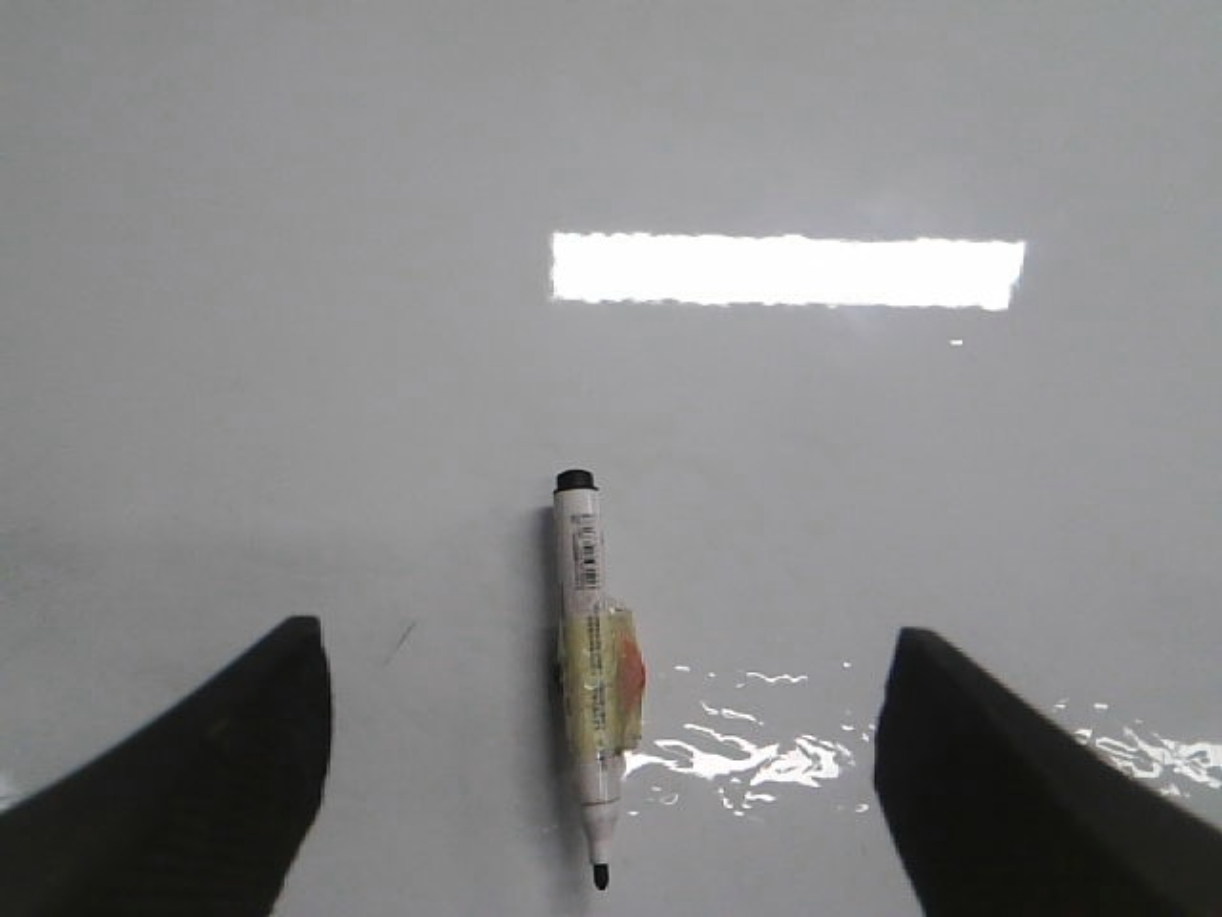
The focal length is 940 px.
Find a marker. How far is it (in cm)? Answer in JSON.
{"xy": [600, 658], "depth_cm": 30.6}
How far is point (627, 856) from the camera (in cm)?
31.5
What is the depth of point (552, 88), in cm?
38.7
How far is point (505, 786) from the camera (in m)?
0.315
